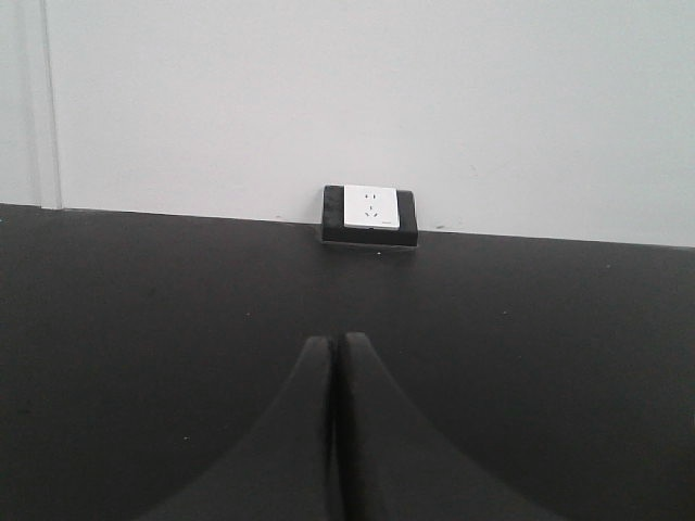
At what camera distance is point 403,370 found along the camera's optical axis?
49.3 cm

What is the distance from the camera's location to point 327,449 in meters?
0.078

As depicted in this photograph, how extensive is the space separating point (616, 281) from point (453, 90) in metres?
0.367

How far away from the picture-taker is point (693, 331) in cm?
62.1

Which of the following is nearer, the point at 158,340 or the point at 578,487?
the point at 578,487

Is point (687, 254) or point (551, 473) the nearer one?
point (551, 473)

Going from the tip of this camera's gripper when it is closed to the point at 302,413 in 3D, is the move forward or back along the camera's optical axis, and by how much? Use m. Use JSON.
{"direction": "back", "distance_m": 0.037}

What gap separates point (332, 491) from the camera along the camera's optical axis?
0.339m

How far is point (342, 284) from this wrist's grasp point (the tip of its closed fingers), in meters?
0.545

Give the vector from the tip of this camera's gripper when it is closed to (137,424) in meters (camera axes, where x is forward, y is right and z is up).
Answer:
(0.275, -0.146, -0.108)

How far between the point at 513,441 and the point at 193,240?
515 mm

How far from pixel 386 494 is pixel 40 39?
35.54 inches

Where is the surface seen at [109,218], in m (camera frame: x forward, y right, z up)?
(0.831, -0.349, 0.028)

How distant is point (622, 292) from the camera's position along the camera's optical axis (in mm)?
717

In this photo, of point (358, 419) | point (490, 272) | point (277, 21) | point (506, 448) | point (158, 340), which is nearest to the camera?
point (358, 419)

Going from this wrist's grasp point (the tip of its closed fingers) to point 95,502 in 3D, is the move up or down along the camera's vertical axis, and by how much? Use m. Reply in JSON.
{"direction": "down", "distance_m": 0.131}

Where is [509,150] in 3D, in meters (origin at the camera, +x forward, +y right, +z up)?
(0.874, 0.283, 0.140)

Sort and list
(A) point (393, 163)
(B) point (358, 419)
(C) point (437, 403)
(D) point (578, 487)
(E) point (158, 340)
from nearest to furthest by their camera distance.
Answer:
(B) point (358, 419) → (D) point (578, 487) → (C) point (437, 403) → (E) point (158, 340) → (A) point (393, 163)

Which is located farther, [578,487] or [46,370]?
[46,370]

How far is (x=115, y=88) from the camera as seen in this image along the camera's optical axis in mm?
815

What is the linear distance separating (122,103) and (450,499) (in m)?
0.866

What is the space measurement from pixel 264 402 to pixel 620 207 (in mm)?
749

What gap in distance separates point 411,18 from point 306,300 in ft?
1.506

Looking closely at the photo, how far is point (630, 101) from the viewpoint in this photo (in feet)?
2.805

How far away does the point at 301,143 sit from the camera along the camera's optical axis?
855 millimetres

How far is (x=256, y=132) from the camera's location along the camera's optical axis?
0.847 m

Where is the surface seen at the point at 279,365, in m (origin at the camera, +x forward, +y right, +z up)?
(0.485, -0.051, -0.117)
